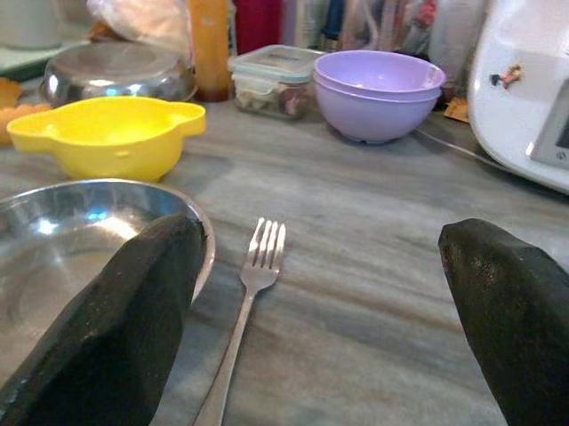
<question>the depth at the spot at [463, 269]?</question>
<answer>Approx. 8.9 centimeters</answer>
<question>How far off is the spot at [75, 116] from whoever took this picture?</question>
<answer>Approx. 30.6 centimeters</answer>
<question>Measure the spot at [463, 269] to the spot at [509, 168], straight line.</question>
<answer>Approx. 31.1 centimeters</answer>
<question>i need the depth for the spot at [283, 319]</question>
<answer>Approx. 21.0 centimeters</answer>
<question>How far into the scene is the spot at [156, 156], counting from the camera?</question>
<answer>Approx. 28.4 centimeters</answer>
